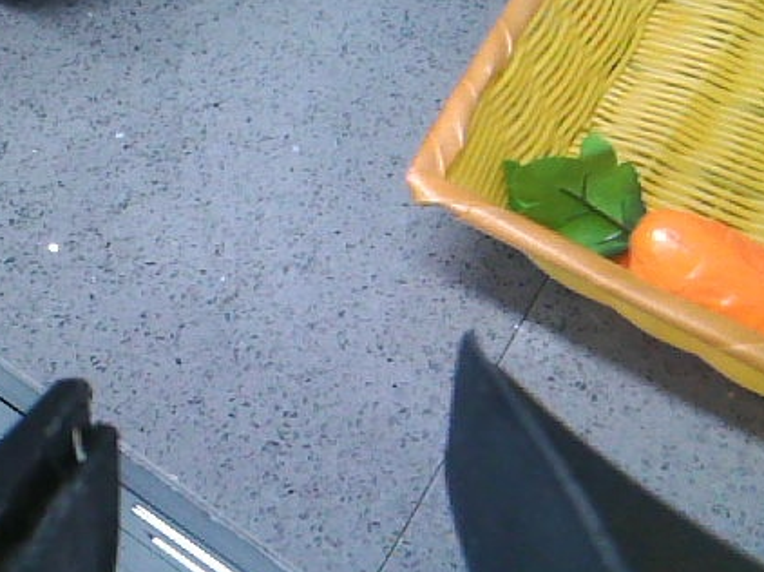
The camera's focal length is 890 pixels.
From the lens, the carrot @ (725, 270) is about 0.31 m away.
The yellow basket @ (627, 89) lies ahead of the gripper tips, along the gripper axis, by 0.29 m.
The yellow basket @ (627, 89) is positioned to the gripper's right.
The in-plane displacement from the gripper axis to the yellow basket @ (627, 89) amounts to 0.16 m to the right and 0.03 m down.
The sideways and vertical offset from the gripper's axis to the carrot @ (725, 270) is 0.15 m to the right and 0.06 m down.
